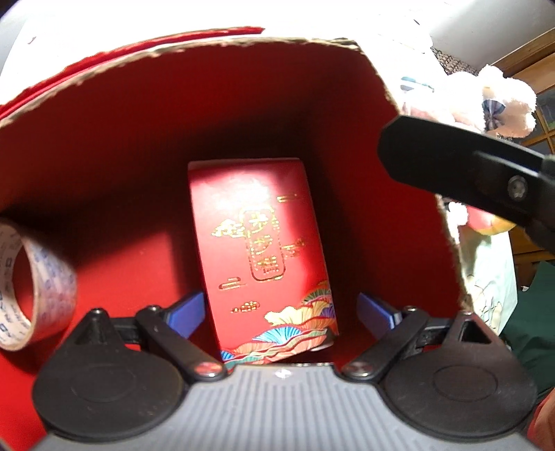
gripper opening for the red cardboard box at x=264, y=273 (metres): 0.071
